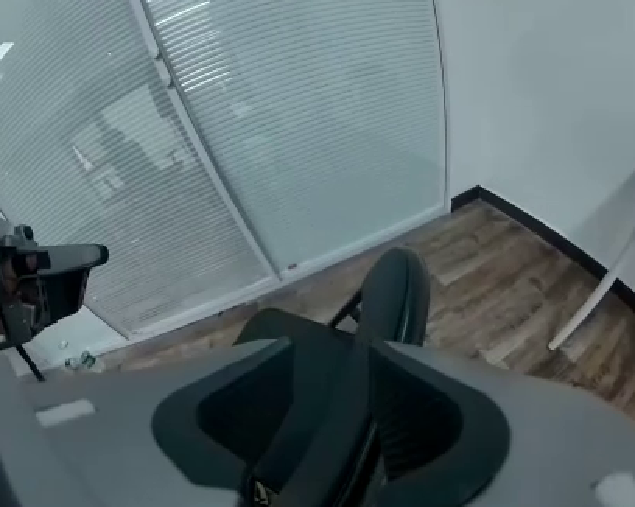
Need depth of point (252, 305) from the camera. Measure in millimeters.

1307 mm

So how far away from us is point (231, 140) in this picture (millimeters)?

824 mm

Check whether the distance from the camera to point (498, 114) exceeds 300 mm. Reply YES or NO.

YES

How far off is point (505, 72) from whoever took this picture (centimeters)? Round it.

65 cm

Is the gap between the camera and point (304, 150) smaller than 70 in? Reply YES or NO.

YES

